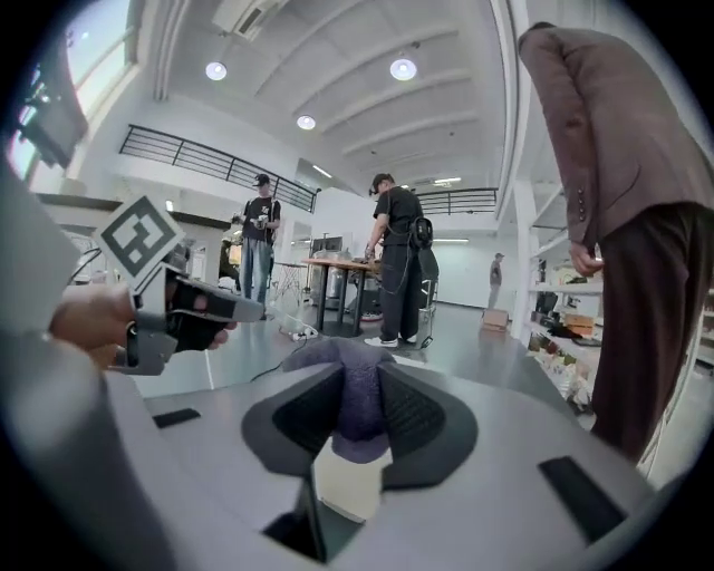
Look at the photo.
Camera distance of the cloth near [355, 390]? 10 cm
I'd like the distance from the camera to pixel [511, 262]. 403 cm
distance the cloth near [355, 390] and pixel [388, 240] 143 cm
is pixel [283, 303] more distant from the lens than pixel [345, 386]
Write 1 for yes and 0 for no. 1
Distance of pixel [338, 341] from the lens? 11 cm
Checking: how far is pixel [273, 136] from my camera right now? 415 cm
